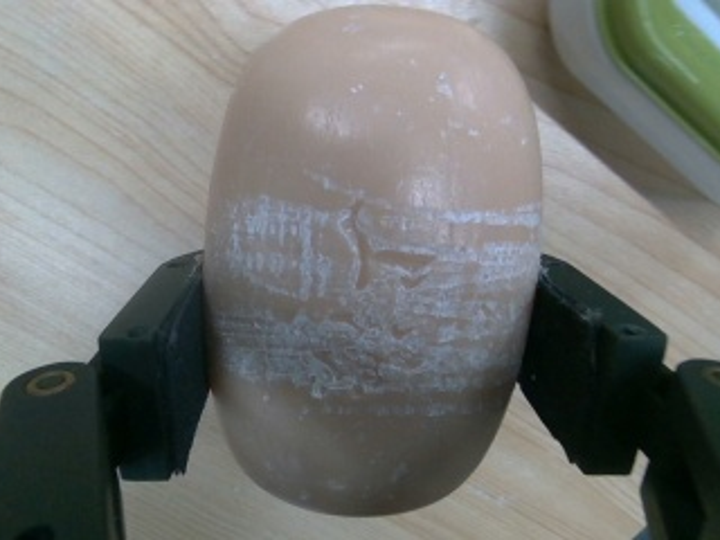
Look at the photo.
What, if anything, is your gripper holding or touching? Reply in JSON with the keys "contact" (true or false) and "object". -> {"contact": true, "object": "smooth, rounded tan object with whitish scuff marks"}
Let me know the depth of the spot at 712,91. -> 4.0 in, roughly.
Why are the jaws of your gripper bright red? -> The gripper's jaws aren't bright red; they are black or very dark.
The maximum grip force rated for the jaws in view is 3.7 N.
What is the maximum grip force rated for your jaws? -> 3.7 N
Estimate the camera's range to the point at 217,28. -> Somewhere near 4.7 in.
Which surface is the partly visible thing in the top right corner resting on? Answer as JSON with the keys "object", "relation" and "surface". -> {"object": "green and white item", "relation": "on", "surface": "light wood-grain surface"}
